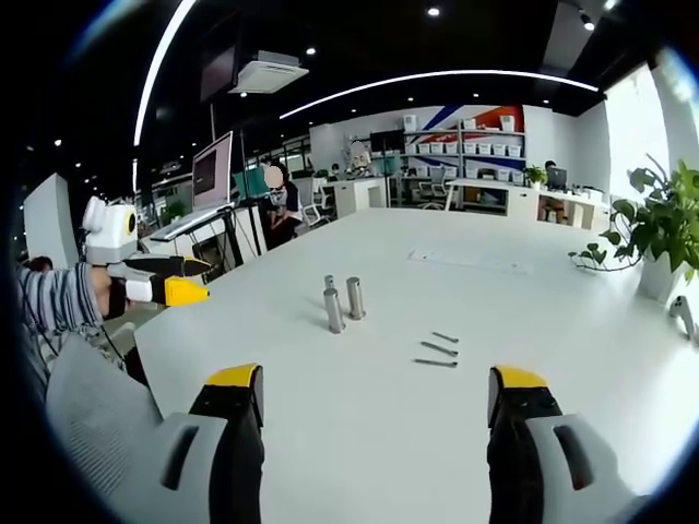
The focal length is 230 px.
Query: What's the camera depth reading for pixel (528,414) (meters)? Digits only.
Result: 0.07
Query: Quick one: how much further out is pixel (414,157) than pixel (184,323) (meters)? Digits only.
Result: 4.76
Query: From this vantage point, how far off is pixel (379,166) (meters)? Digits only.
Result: 4.54
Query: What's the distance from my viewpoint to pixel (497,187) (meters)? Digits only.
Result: 2.52
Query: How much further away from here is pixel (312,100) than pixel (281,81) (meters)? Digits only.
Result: 1.44
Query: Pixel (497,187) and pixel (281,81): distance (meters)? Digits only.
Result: 3.46
